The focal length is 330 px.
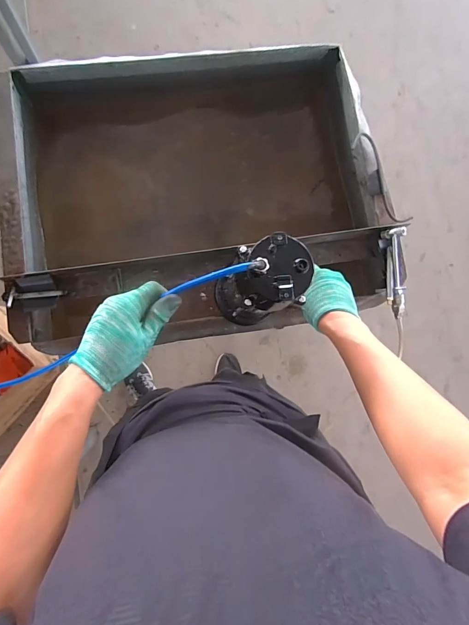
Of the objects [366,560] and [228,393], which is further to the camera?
[228,393]

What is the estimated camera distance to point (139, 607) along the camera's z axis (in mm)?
201

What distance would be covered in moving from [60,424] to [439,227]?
1.83 metres

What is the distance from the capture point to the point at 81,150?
78.0cm

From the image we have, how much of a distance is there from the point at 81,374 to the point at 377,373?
358mm

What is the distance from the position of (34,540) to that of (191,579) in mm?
192

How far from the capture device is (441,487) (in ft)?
1.21

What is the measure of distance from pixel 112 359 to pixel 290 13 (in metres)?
2.04

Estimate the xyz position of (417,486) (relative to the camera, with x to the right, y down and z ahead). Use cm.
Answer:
(19.1, 18.3, 38.7)

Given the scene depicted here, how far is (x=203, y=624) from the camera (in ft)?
0.62

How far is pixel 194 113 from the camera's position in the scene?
0.74 m

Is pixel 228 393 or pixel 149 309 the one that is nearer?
pixel 149 309

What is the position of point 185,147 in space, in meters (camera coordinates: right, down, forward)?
(-0.119, -0.387, 0.753)

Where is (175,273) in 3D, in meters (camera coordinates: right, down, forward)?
(-0.118, -0.077, 0.636)

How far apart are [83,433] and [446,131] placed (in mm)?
2110

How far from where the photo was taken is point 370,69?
1665 mm

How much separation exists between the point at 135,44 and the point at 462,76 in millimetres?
1651

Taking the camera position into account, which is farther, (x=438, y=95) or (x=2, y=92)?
(x=438, y=95)

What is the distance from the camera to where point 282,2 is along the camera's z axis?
63.76 inches

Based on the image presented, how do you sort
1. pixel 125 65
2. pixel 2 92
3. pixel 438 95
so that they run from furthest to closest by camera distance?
pixel 438 95 > pixel 125 65 > pixel 2 92

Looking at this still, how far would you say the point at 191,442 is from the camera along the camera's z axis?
357 millimetres

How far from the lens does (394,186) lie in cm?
166.3

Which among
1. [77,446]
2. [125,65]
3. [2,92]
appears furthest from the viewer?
[125,65]
